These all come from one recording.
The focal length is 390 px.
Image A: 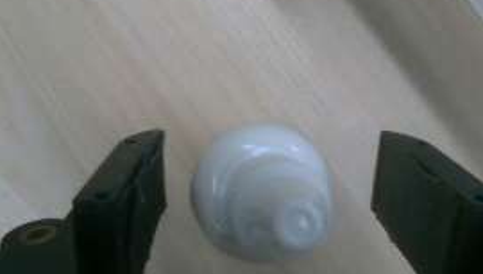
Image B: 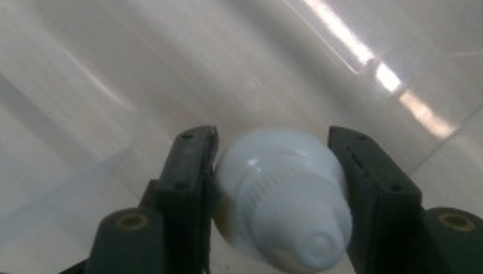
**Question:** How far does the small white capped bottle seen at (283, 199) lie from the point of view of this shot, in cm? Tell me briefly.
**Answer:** 7.2 centimetres from the camera.

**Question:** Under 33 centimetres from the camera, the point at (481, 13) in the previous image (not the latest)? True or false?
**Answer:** True.

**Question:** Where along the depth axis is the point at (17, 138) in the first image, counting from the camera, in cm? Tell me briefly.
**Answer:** Roughly 12.5 centimetres.

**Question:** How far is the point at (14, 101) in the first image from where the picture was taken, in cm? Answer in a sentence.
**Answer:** The depth is 12.5 centimetres.

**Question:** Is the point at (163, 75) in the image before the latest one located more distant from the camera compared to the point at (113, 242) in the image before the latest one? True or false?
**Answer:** True.

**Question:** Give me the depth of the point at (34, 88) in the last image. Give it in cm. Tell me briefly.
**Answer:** 16.3 centimetres from the camera.

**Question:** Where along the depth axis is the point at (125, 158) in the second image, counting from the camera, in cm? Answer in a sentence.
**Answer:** The depth is 16.8 centimetres.

